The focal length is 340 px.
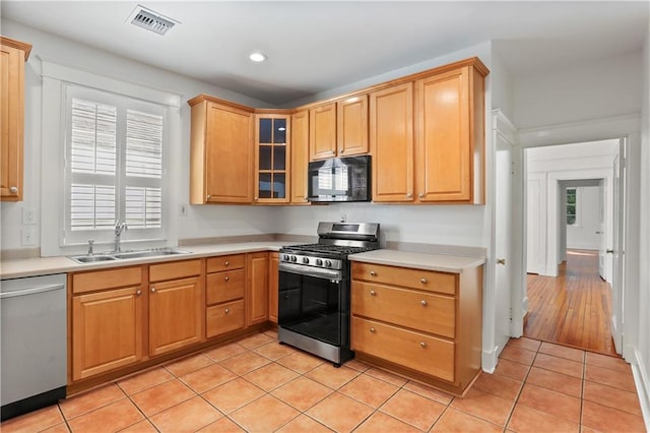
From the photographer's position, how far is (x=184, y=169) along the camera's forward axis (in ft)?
12.1

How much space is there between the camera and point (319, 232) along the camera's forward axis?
395 centimetres

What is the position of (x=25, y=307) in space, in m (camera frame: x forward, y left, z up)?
(2.16, 1.89, -0.57)

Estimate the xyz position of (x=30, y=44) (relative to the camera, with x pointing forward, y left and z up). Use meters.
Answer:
(2.60, 2.24, 1.31)

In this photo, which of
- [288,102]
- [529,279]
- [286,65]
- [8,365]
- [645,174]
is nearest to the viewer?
[8,365]

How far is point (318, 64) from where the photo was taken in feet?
11.0

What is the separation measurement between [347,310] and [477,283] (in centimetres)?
110

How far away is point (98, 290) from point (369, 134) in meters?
2.59

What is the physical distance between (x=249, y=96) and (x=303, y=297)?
2614 mm

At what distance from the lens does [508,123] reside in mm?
3170

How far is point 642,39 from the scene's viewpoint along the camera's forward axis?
2727 millimetres

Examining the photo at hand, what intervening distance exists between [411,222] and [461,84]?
130 cm

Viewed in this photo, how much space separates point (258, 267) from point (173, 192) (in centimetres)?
120

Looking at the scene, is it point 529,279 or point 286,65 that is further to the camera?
point 529,279

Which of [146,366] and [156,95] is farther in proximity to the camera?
[156,95]

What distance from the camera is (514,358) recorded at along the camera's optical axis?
10.2 feet

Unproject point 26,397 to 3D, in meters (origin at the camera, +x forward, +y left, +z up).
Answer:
(2.17, 1.89, -1.15)

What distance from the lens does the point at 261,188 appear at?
399 cm

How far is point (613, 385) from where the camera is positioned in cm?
259

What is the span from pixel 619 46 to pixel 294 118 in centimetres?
305

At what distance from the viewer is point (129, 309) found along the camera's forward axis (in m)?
2.65

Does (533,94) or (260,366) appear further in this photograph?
(533,94)

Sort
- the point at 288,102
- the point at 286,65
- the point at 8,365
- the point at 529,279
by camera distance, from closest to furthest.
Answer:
the point at 8,365
the point at 286,65
the point at 288,102
the point at 529,279
